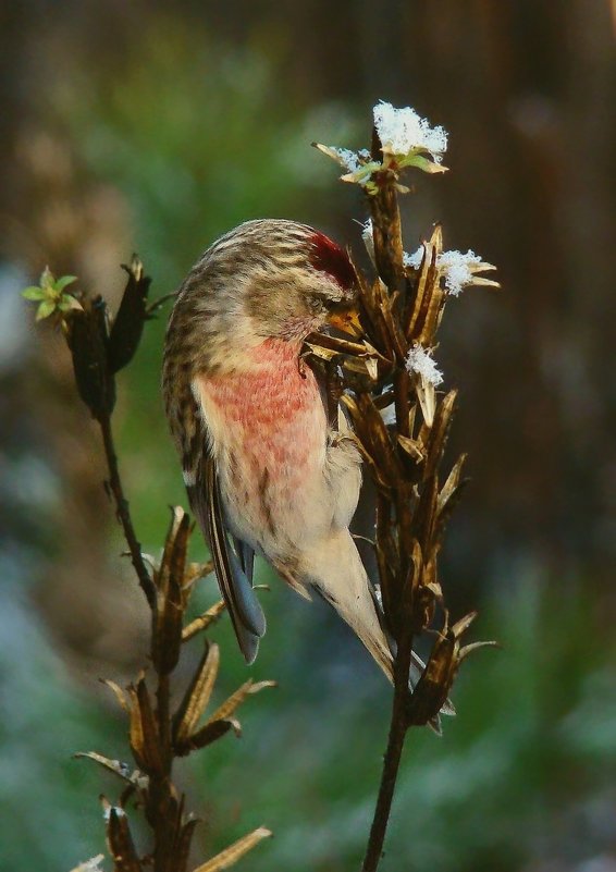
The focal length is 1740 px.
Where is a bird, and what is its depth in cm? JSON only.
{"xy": [270, 425], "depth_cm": 45.1}
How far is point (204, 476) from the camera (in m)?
0.475
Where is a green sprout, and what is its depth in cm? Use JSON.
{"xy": [51, 295], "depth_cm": 38.3}
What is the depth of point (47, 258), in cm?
59.7
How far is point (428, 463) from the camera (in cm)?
35.0
